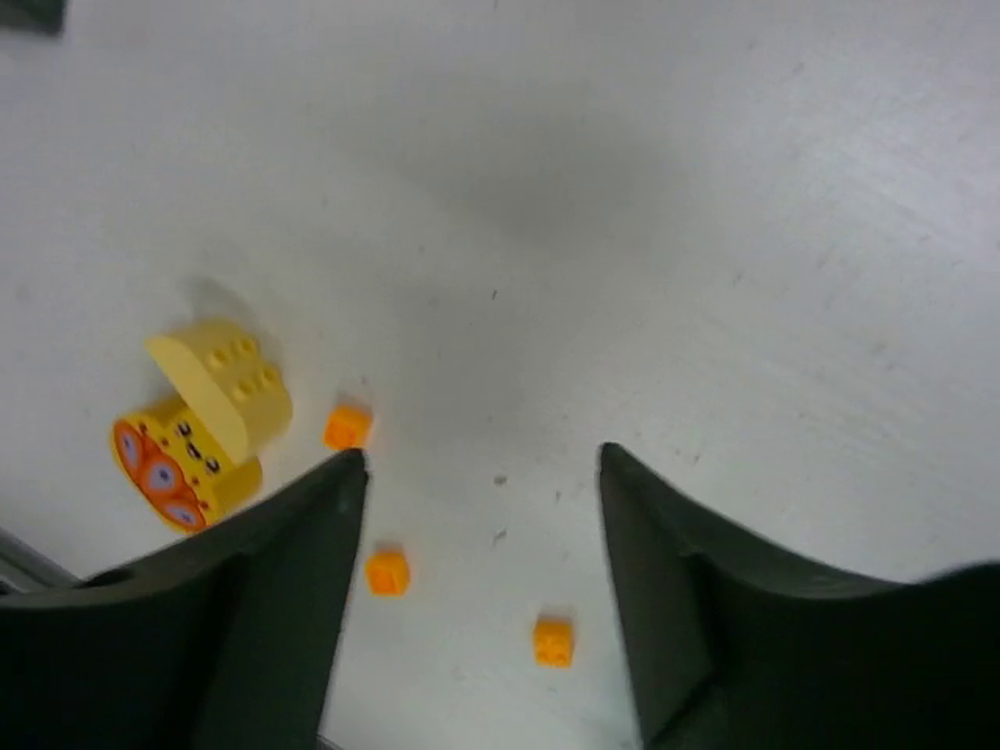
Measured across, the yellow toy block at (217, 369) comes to 3.4 cm.
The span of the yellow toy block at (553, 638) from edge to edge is 1.7 cm.
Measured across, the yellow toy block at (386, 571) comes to 1.9 cm.
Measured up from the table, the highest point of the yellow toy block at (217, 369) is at 3.2 cm.
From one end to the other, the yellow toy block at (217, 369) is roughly 5.7 cm.
